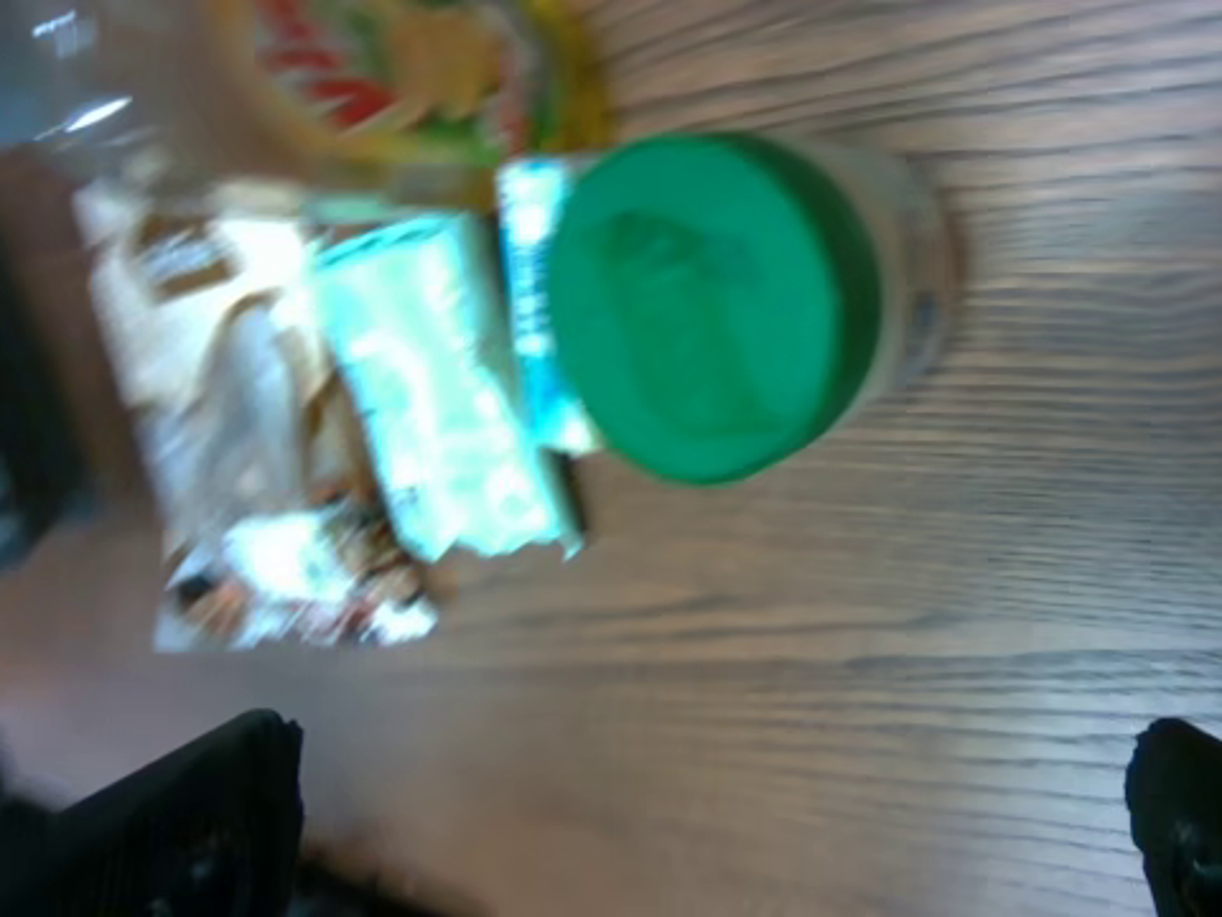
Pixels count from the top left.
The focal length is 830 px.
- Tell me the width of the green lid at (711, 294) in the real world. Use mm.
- 65 mm
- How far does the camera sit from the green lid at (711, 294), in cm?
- 14.9 cm
